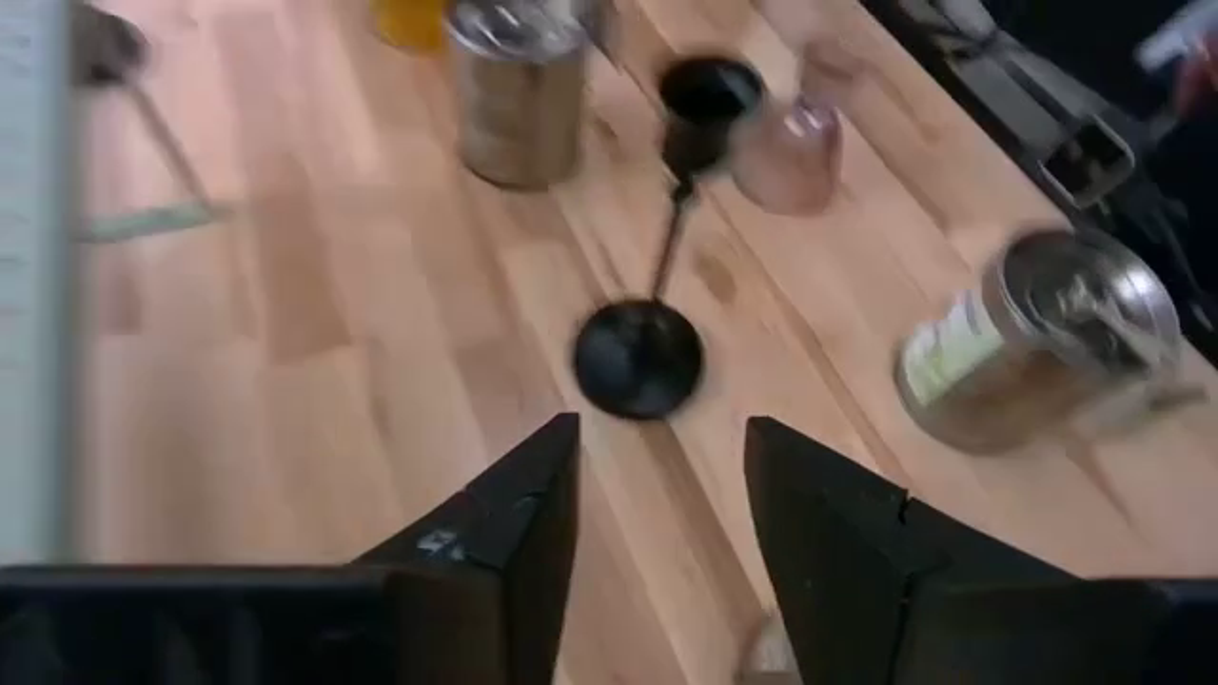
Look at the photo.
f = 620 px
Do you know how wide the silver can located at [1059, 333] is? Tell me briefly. Probably around 7.9 centimeters.
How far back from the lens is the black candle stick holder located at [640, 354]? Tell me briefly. Approximately 31.3 centimeters.
